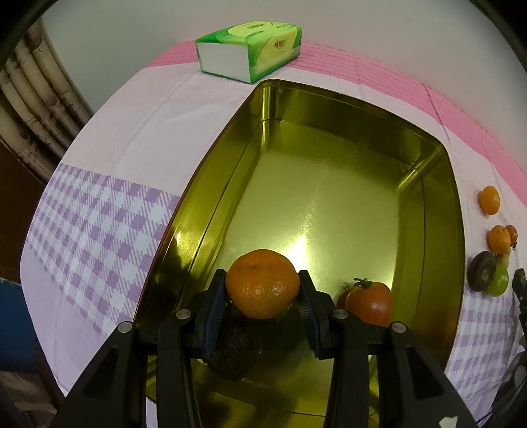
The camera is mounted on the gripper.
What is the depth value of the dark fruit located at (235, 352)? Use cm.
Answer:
8.8 cm.
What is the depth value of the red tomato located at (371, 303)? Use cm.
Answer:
9.8 cm.
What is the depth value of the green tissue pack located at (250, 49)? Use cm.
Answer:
17.0 cm.
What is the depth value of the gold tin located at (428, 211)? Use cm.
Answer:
13.8 cm.
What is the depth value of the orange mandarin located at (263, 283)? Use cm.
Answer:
9.6 cm.
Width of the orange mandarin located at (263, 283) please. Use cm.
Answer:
3.7 cm.
